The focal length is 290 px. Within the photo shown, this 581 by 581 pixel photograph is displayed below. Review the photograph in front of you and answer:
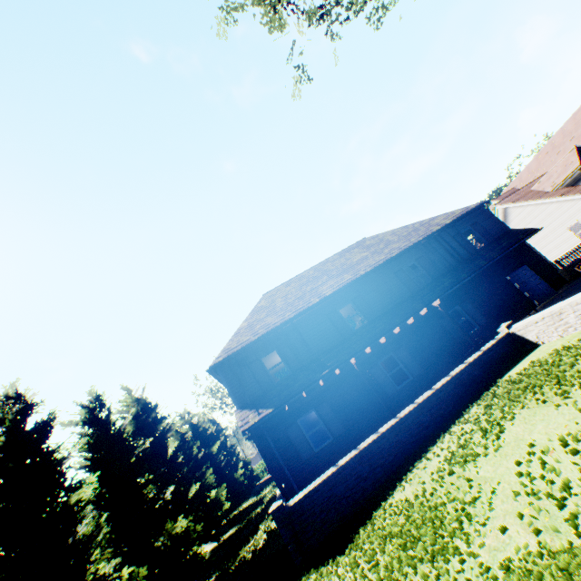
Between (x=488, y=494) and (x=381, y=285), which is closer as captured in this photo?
(x=488, y=494)

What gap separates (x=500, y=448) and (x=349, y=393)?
8.75 m

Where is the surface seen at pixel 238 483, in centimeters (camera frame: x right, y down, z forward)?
(-492, 1820, 2741)

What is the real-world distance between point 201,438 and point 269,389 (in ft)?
62.1

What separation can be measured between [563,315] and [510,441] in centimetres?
520

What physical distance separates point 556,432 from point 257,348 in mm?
12011

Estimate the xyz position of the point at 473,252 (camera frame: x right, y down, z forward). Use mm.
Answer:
(11443, -2357, 18172)

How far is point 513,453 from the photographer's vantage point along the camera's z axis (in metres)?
5.46

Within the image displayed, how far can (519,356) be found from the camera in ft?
33.4

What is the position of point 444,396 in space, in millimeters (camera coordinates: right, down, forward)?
(5049, 3470, 9531)

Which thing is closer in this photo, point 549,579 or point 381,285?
point 549,579

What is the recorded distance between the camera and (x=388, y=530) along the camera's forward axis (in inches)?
245

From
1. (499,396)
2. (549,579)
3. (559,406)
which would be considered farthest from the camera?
(499,396)

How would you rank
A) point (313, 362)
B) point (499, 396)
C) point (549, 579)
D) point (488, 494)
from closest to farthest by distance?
point (549, 579) → point (488, 494) → point (499, 396) → point (313, 362)

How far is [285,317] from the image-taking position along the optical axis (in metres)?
16.1

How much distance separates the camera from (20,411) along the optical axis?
1026 cm

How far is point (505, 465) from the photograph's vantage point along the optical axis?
534 centimetres

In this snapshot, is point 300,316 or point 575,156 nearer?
point 300,316

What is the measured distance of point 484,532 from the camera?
4.34 meters

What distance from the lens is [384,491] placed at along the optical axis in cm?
798

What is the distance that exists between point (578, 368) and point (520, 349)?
14.0 ft

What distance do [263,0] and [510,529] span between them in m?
15.0

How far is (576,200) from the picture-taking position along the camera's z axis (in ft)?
71.4
